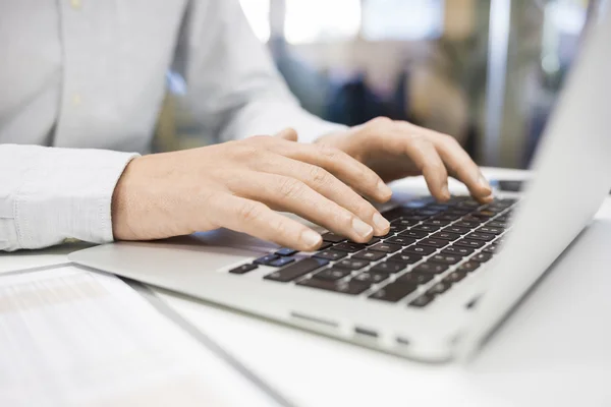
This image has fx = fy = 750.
measured depth of the laptop keyboard: 0.428 m
depth of the laptop key at (x=336, y=286): 0.372 m
farther object (the surface at (x=351, y=294) | the surface at (x=231, y=205)): the surface at (x=231, y=205)
farther item, the surface at (x=6, y=213) vs the surface at (x=446, y=333): the surface at (x=6, y=213)
